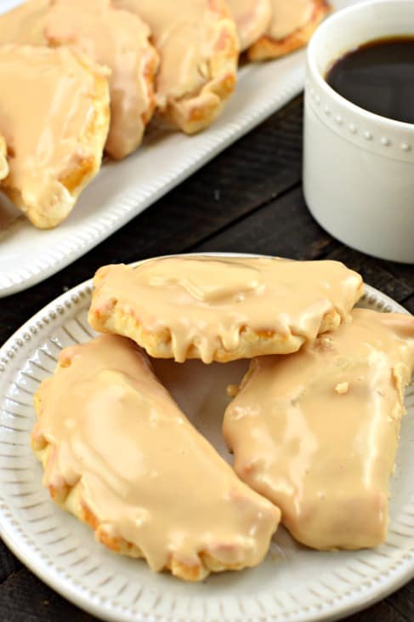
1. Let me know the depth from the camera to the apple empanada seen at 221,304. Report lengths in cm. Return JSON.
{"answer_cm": 60.9}
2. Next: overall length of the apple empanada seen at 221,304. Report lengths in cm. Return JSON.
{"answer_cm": 12.0}
